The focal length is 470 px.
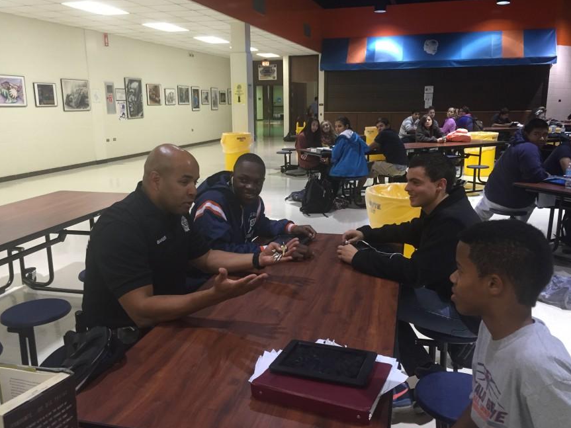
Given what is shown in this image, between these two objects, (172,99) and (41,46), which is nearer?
(41,46)

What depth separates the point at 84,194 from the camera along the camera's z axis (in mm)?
4384

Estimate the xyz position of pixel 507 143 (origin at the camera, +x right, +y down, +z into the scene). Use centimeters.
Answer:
(405, -129, 857)

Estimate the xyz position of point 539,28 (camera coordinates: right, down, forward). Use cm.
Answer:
(690, -503, 1275)

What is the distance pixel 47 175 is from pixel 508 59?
12095 millimetres

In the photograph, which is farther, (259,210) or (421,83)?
(421,83)

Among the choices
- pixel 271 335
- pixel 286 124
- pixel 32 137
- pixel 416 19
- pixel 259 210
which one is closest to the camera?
pixel 271 335

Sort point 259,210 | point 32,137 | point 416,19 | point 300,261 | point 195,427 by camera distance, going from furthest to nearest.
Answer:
1. point 416,19
2. point 32,137
3. point 259,210
4. point 300,261
5. point 195,427

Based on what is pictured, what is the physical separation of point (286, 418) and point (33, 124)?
1016cm

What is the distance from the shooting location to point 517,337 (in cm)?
116

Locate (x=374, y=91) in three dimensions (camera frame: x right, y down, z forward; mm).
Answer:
(2848, -3906, 14971)

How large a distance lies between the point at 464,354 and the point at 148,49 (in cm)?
1283

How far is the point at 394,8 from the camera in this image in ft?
45.6

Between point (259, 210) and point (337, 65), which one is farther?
point (337, 65)

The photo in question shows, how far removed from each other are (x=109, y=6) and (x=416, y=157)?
7.69 meters

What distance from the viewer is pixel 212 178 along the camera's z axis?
107 inches

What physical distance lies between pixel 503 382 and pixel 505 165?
423 cm

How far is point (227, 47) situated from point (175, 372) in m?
14.6

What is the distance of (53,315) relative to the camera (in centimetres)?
243

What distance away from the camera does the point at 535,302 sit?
1188 millimetres

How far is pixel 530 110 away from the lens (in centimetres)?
1372

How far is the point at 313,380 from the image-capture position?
1211 mm

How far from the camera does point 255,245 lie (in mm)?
2409
